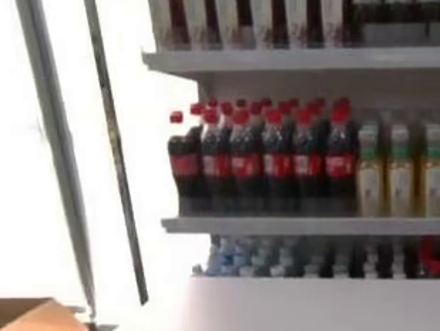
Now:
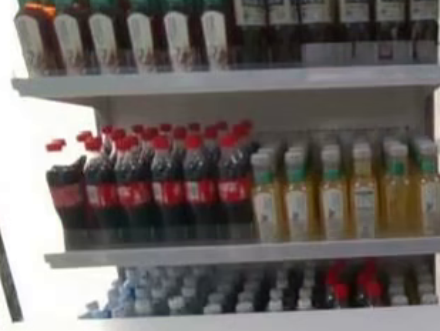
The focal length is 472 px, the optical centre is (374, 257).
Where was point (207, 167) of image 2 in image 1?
[316, 142]
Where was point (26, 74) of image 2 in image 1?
[154, 49]
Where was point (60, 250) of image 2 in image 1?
[174, 216]
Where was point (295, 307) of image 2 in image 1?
[388, 280]
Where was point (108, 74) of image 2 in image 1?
[229, 50]
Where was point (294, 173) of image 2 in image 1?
[398, 150]
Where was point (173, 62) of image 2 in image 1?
[290, 38]
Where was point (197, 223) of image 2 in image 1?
[302, 195]
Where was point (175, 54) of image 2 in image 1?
[293, 32]
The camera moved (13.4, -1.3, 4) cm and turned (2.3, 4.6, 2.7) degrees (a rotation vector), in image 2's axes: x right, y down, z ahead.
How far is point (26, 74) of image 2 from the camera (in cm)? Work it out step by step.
In image 1: (154, 49)
Lens distortion: too large to triangulate
Depth by eye ≈ 96.9 cm
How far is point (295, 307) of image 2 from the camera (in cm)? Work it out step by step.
In image 1: (388, 280)
Lens distortion: small
Without the rotation = (388, 280) rotated by (-2.3, -4.6, -2.7) degrees = (352, 299)
Parallax in x = 352 - 295 = 57 px
Pixels from centre = 352 - 374 = -22 px
Depth = (focal length × move right - pixels from centre × move ahead) / parallax = (472 × 13.4 - (-22) × 4) / 57 = (6324.8 - (-88)) / 57 = 6412.8 / 57 = 112.5 cm
